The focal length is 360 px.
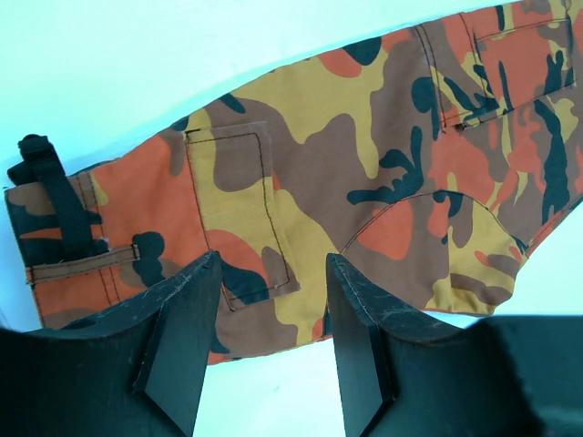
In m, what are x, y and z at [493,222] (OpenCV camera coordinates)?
(0.223, 0.001, 0.379)

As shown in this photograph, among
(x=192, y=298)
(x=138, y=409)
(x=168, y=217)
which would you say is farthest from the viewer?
(x=168, y=217)

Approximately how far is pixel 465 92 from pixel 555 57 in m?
0.146

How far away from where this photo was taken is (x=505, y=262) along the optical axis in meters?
0.384

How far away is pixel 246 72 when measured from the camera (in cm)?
28.4

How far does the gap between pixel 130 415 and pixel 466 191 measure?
36.4 cm

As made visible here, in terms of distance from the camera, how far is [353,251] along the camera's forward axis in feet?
0.996

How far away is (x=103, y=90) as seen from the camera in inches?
9.88

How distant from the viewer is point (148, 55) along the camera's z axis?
10.19 inches

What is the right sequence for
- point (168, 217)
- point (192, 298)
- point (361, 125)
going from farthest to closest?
point (361, 125) → point (168, 217) → point (192, 298)

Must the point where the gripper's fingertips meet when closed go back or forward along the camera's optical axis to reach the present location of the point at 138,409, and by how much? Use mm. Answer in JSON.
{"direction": "back", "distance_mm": 78}

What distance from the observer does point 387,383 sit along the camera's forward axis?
0.061 m

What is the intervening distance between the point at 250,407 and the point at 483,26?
16.86 inches

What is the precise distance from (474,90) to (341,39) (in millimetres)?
147

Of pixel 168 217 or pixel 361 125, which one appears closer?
pixel 168 217

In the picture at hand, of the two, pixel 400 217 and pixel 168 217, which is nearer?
pixel 168 217

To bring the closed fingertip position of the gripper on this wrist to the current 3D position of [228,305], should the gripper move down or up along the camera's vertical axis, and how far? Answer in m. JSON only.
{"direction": "down", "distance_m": 0.044}

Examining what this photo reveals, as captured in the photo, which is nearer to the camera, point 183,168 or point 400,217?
point 183,168

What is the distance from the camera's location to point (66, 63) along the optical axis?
0.242 meters

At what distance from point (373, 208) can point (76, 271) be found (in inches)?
9.06

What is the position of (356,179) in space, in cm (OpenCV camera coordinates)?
(6.2, -3.6, 30.6)

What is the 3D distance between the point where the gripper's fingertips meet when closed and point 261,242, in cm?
12.1

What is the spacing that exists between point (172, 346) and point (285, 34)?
0.277 meters

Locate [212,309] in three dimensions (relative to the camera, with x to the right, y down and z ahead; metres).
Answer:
(-0.028, 0.034, 0.137)

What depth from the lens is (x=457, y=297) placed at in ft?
1.165

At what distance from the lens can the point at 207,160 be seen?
0.825 feet

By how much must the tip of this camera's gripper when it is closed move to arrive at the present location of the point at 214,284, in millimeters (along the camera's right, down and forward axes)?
(-22, 7, -11)
